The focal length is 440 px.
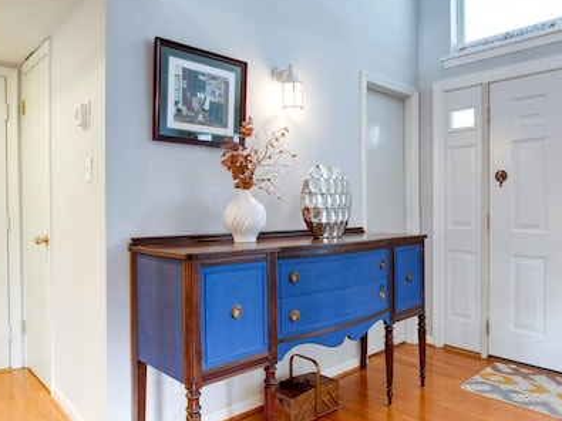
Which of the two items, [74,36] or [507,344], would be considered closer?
[74,36]

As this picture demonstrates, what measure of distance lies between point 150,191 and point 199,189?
0.84 ft

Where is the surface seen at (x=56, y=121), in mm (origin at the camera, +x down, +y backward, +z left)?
(-493, -2470, 1237)

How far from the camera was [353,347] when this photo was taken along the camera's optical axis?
9.98ft

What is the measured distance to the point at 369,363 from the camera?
313cm

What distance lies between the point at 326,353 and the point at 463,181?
5.38 feet

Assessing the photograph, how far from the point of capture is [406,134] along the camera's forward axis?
354 cm

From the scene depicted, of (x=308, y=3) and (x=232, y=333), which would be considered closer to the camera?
(x=232, y=333)

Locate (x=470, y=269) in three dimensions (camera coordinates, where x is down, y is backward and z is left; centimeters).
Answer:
(44, -325, -143)

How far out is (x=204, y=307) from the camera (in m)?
1.61

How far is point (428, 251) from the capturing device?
3468mm

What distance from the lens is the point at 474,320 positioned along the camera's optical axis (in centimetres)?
324

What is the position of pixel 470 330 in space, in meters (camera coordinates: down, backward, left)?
(0.91, -3.26, -1.43)

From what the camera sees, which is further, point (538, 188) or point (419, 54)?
point (419, 54)

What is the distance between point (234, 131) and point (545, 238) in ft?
7.21

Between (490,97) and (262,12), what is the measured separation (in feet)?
5.83

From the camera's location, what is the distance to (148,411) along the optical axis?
2.02m

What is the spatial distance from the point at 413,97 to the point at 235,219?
218 centimetres

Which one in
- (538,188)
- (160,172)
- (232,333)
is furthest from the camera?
(538,188)

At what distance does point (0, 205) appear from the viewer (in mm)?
3066

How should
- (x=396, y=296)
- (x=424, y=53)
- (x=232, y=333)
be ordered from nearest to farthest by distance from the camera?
(x=232, y=333) < (x=396, y=296) < (x=424, y=53)

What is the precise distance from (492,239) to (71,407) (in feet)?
9.34

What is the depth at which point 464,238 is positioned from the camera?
3.28 meters
